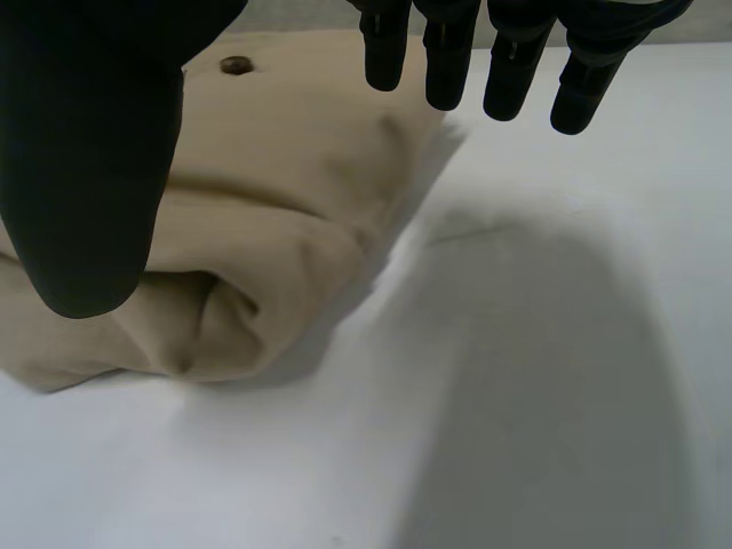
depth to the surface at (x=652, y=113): 31.1 cm
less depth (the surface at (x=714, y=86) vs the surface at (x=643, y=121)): the surface at (x=643, y=121)
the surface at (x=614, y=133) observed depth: 28.6 cm
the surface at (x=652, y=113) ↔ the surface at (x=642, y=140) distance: 5.6 cm
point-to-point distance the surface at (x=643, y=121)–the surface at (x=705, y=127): 3.5 cm
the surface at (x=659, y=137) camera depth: 27.4 cm
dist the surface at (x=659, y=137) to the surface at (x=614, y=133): 2.5 cm
